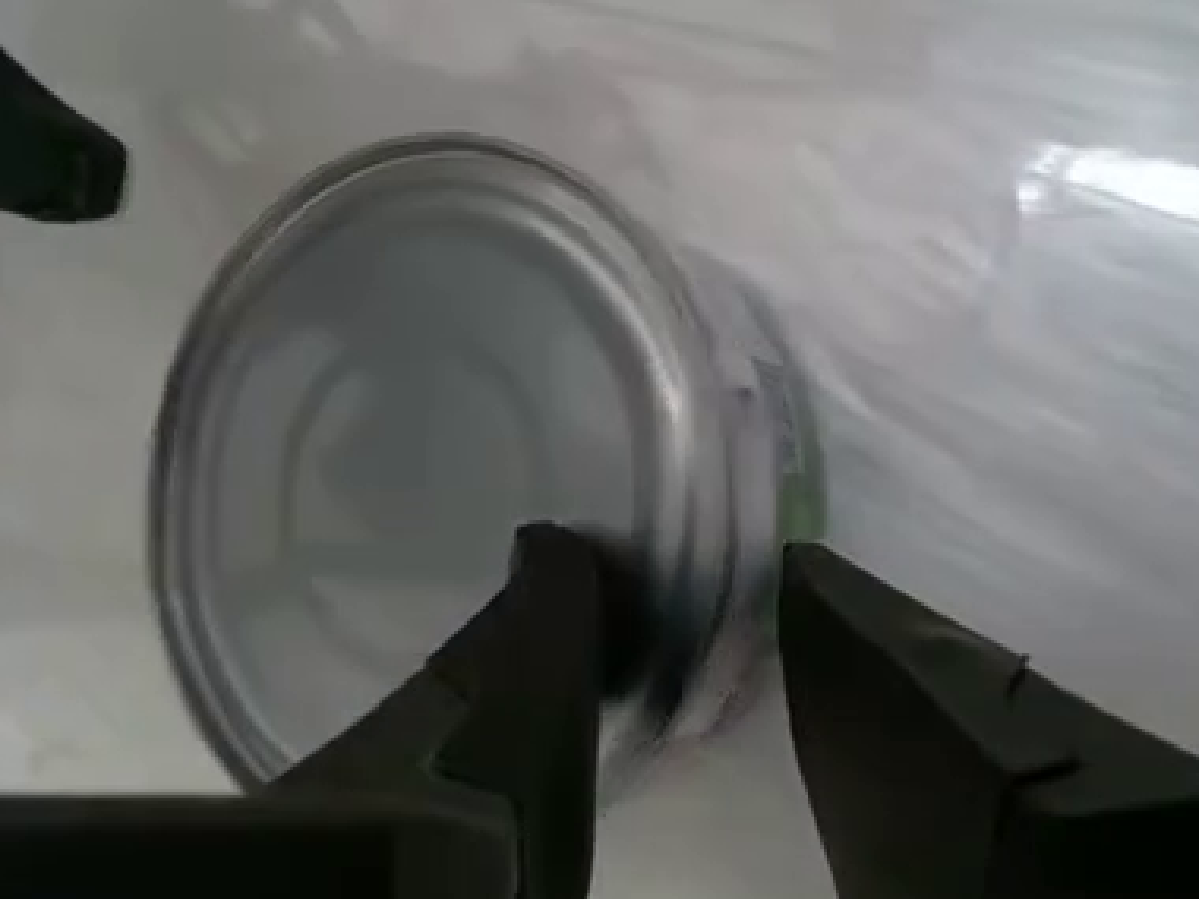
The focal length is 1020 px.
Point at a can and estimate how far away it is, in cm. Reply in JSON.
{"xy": [471, 367], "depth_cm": 11.5}
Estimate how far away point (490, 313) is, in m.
0.114
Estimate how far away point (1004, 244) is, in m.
0.121
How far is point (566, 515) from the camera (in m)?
0.109
